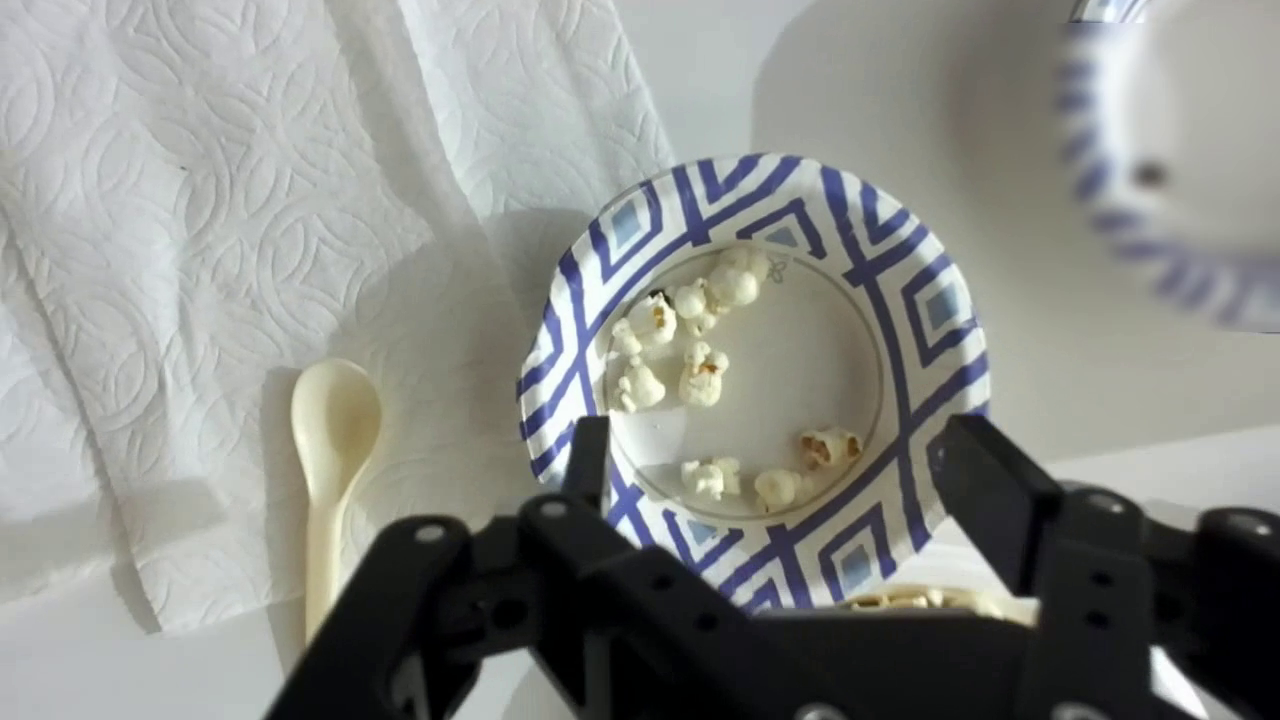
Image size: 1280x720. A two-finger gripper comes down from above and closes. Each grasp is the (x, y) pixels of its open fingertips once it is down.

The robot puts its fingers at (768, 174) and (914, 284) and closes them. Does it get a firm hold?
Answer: No

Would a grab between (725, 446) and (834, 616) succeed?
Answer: Yes

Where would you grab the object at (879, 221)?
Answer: [[750, 366], [815, 111]]

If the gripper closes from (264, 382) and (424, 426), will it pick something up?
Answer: Yes

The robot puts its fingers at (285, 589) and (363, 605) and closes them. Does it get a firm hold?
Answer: No

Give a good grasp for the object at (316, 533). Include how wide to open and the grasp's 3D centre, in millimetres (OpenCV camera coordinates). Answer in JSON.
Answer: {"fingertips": [[248, 385], [409, 497]], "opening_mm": 75, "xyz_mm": [-120, 29, 280]}

